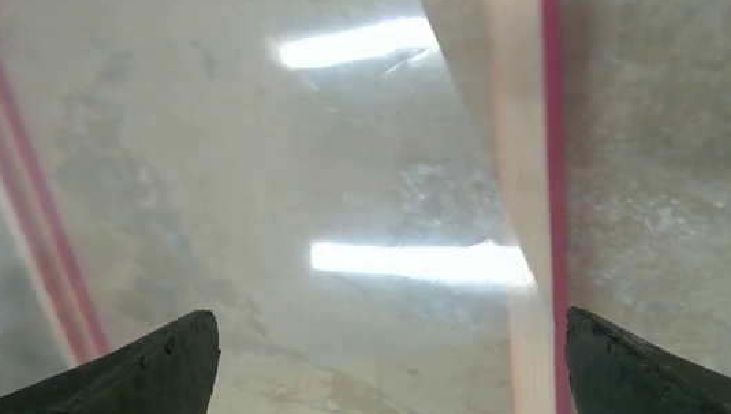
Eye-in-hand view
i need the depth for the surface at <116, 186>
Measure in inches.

About 13.1 in from the camera.

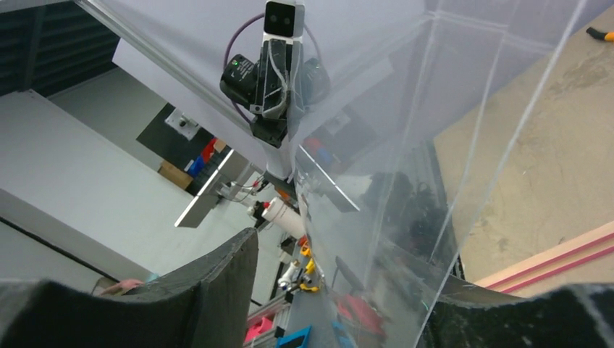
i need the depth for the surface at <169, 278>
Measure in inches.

About 3.2 in from the camera.

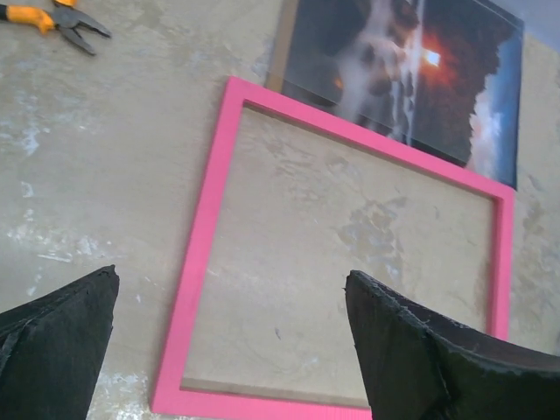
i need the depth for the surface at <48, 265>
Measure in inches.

About 12.3 in from the camera.

